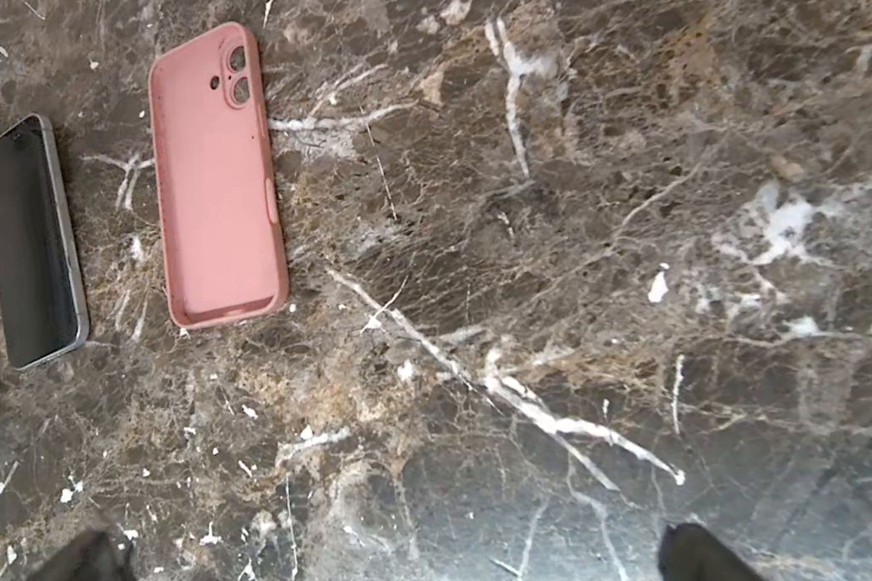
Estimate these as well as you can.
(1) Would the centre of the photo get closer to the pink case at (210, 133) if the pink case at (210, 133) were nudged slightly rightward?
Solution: Yes.
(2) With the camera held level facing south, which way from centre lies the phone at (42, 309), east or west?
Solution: East.
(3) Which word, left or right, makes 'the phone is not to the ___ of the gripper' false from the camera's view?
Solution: Left.
